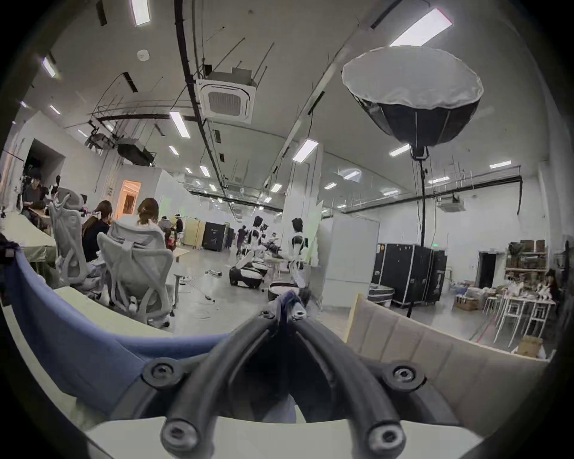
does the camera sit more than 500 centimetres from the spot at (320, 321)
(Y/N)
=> N
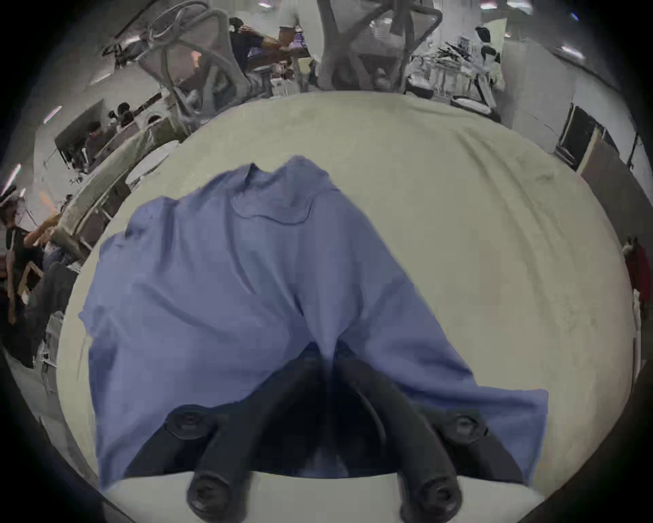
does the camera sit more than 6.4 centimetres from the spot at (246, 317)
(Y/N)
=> Y
